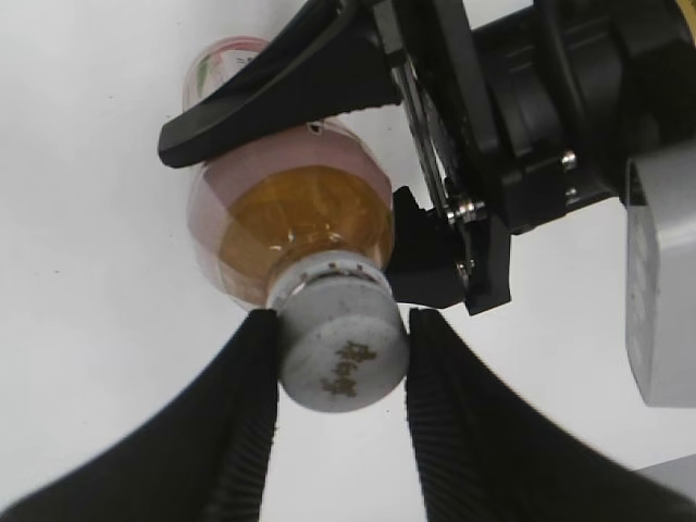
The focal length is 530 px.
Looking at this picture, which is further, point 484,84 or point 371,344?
point 484,84

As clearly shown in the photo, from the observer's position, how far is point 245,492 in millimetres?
83

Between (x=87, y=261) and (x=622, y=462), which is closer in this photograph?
(x=87, y=261)

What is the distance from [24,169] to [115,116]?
55mm

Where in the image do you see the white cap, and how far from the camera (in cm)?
(343, 352), 11.2 cm

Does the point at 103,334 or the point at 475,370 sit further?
the point at 103,334

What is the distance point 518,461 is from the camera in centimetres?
6.7

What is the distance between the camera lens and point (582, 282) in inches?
17.90

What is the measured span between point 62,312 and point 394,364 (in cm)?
28.4

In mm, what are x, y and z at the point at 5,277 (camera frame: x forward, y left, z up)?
(309, 198, -21)

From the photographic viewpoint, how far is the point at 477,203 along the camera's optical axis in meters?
0.158

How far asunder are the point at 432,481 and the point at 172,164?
0.359 ft

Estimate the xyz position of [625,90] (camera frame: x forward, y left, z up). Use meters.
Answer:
(0.140, -0.072, 0.039)

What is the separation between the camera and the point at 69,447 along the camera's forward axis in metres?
0.376

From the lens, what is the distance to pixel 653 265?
0.353ft

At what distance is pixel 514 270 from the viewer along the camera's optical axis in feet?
1.390

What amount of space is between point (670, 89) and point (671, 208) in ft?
0.175

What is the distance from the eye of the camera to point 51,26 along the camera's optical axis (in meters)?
0.261
